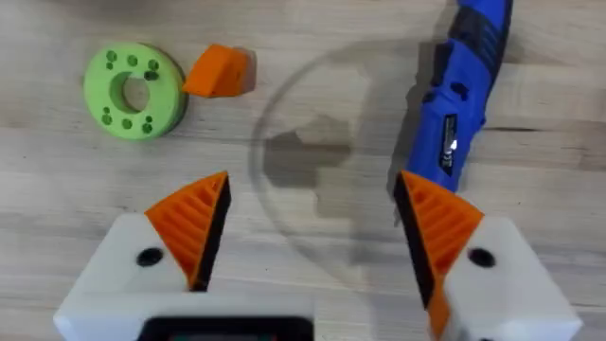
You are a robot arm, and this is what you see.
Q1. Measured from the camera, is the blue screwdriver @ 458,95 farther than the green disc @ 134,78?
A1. No.

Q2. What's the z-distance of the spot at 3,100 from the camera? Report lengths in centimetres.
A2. 34.4

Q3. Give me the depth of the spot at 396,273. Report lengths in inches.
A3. 14.1

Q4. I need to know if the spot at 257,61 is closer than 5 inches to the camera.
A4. No.

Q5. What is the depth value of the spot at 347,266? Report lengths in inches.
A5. 14.2

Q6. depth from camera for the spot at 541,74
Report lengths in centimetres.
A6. 31.1

